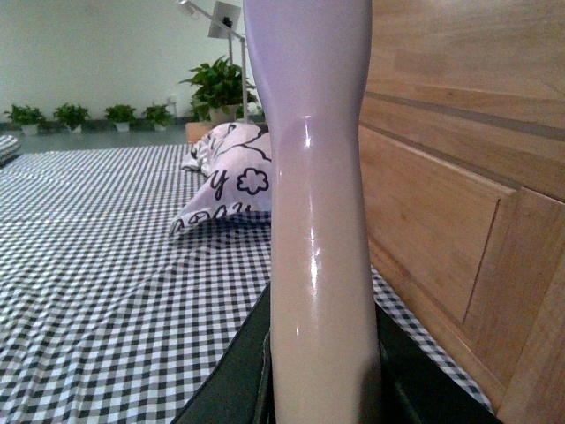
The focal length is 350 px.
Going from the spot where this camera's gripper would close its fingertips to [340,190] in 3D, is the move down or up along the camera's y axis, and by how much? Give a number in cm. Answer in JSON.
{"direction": "up", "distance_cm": 2.9}

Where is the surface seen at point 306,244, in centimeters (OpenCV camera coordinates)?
(0.5, 0.6, 7.9)

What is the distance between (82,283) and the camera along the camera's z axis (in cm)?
64.1

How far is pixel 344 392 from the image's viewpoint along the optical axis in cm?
6.7

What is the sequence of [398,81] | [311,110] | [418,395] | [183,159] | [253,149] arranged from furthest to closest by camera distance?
[183,159] > [253,149] > [398,81] > [311,110] > [418,395]

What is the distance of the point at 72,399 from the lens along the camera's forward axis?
0.419 m

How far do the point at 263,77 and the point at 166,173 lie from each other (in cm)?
120.4

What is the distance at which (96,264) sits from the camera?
27.67 inches

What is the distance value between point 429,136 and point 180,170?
0.966m

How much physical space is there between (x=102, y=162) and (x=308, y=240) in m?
1.483

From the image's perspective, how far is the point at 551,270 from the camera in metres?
0.334

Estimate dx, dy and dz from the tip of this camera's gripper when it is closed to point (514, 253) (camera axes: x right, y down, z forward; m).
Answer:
(0.241, 0.018, 0.274)

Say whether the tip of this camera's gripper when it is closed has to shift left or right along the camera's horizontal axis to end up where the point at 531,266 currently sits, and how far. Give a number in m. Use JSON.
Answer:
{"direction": "right", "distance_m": 0.246}

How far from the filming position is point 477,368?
443 millimetres

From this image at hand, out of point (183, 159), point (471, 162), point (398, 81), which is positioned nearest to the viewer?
point (471, 162)

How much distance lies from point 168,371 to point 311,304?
457 mm

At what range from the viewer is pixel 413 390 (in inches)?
2.44

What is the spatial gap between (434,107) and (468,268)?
0.224 metres

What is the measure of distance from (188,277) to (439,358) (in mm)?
438

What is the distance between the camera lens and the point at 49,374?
45.4cm

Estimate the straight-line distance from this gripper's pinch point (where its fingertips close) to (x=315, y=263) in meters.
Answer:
0.026

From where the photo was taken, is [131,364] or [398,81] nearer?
[131,364]

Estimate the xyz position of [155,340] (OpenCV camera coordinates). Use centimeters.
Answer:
(-18.5, 18.2, 51.2)

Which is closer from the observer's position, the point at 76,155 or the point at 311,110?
the point at 311,110

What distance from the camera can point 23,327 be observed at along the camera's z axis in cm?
52.9

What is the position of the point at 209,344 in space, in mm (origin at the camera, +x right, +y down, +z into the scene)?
(-105, 185, 505)

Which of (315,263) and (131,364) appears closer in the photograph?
(315,263)
